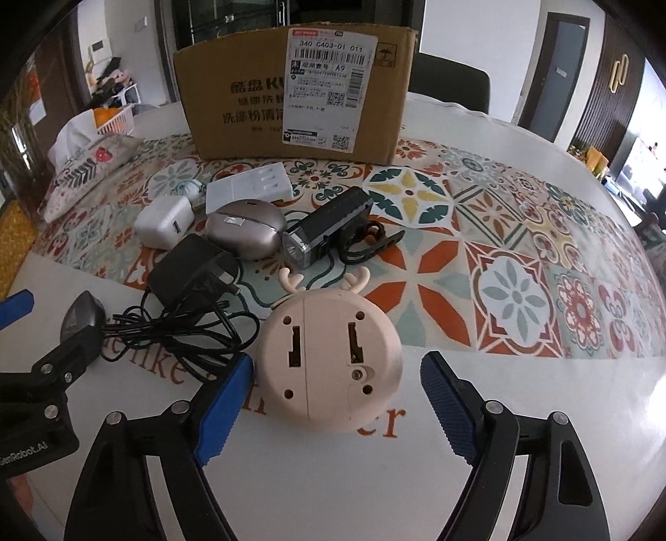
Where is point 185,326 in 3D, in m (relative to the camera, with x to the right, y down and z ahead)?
(-0.091, 0.024, 0.133)

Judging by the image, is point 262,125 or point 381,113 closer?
point 381,113

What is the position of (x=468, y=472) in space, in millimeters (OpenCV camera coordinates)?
(76, 107, 105)

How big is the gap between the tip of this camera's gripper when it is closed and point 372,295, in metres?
0.053

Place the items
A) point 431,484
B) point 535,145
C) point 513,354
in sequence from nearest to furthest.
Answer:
point 431,484 → point 513,354 → point 535,145

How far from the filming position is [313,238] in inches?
6.20

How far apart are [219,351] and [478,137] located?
48.0cm

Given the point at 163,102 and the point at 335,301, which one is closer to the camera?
the point at 335,301

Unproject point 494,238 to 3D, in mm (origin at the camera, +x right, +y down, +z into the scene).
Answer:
(144, -44, 200)

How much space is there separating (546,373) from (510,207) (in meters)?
0.185

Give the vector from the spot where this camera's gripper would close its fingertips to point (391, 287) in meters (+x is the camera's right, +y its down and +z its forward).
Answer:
(0.036, -0.036, 0.040)

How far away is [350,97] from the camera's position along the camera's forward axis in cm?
18.1

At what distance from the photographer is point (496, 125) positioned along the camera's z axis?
1.340 feet

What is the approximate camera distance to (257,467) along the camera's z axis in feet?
0.354

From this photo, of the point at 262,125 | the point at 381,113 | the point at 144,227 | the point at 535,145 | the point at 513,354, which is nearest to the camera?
the point at 513,354

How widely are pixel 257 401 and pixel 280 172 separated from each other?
185 millimetres

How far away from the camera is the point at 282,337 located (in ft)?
0.365

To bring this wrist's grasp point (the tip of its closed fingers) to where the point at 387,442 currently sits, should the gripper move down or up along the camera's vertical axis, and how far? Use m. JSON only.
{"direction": "down", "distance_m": 0.047}

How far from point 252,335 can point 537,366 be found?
0.652 ft

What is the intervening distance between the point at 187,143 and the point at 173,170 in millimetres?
88

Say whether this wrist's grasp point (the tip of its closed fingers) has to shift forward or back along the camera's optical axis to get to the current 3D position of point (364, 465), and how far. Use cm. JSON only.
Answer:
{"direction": "back", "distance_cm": 1.8}

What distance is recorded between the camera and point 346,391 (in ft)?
0.333

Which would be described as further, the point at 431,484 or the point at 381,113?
the point at 381,113

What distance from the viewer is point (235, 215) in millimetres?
163

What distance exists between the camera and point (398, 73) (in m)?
0.154

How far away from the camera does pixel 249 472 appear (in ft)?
0.347

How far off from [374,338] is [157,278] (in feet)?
0.449
